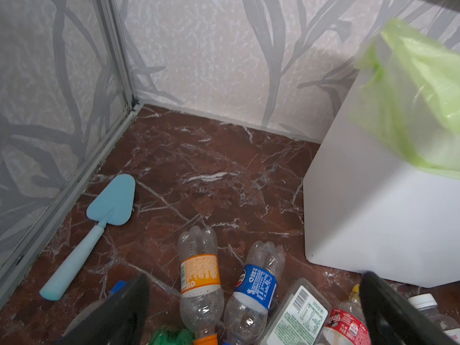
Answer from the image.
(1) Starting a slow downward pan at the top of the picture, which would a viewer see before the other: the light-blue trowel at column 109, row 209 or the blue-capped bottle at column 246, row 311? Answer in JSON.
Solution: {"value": "the light-blue trowel"}
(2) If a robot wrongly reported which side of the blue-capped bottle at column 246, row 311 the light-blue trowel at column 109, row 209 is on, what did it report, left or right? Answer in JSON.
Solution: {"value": "right"}
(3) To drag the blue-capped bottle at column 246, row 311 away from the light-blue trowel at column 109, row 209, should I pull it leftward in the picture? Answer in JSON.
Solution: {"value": "no"}
